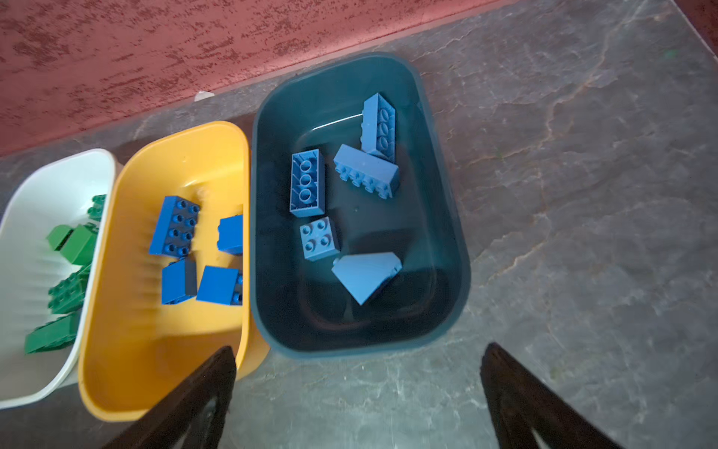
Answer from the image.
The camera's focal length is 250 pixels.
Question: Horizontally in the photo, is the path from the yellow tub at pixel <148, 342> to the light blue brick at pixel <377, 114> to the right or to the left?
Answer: Right.

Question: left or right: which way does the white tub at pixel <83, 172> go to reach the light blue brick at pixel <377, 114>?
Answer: Right.

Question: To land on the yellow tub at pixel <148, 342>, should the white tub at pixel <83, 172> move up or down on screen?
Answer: Down.

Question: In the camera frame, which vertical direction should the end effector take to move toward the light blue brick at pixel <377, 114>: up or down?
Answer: Up.

